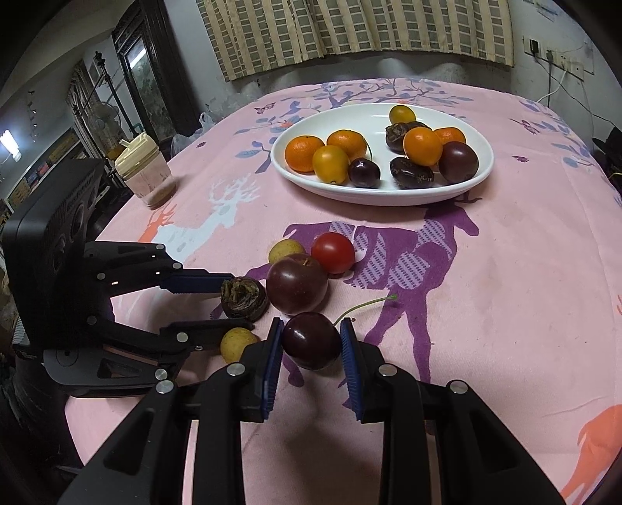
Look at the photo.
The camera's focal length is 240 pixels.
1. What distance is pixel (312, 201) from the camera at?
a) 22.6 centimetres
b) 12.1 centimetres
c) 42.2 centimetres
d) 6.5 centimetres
a
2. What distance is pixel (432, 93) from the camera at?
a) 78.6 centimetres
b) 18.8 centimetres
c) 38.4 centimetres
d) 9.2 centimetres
c
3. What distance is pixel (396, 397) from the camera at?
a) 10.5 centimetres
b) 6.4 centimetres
b
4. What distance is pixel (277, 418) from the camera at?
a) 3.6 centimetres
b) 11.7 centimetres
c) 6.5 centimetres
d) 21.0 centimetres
b
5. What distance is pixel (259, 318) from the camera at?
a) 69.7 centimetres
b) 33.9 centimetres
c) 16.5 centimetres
c
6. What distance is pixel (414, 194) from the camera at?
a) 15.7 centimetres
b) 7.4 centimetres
a
